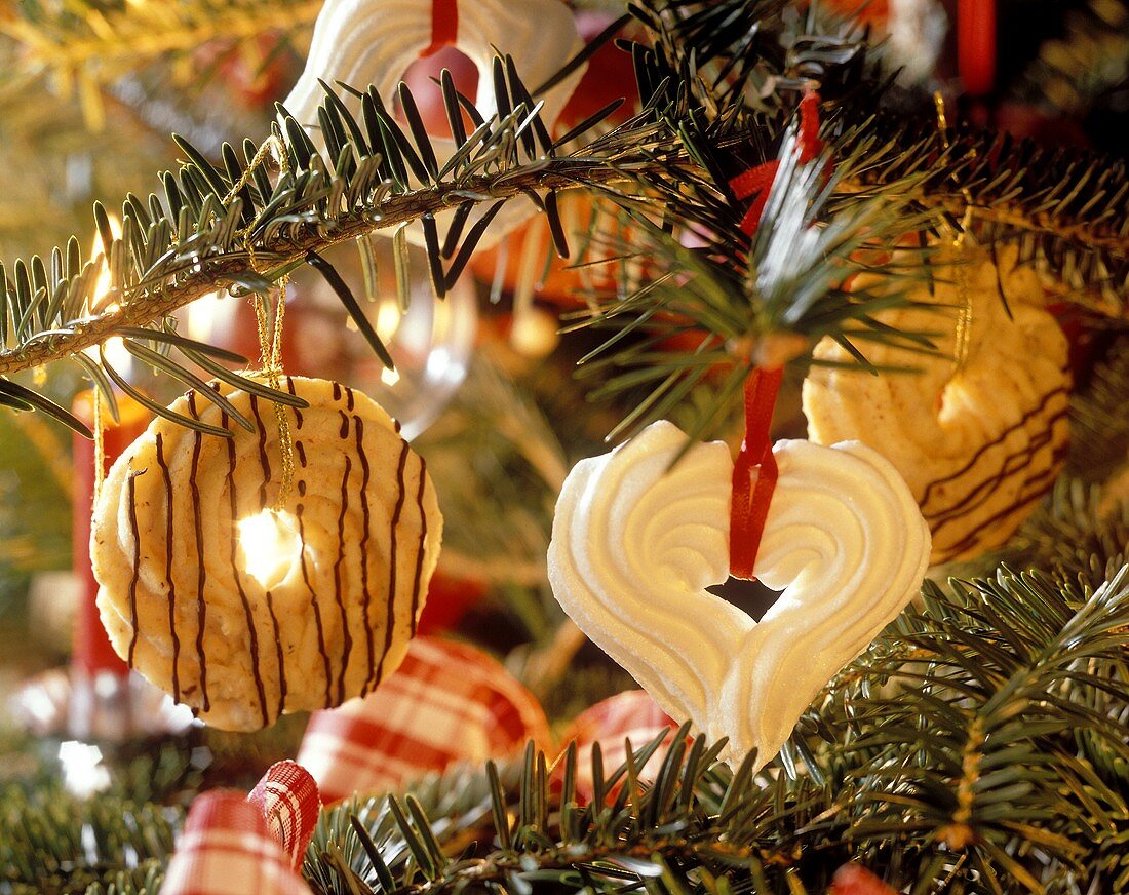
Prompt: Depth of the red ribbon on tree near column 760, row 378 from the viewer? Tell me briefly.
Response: Depth: 0.26 m.

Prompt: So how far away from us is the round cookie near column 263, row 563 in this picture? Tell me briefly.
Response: 0.29 m from the camera.

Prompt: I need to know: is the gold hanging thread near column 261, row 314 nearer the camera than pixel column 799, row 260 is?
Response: Nope.

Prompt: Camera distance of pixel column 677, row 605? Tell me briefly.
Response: I'd estimate 0.27 m.

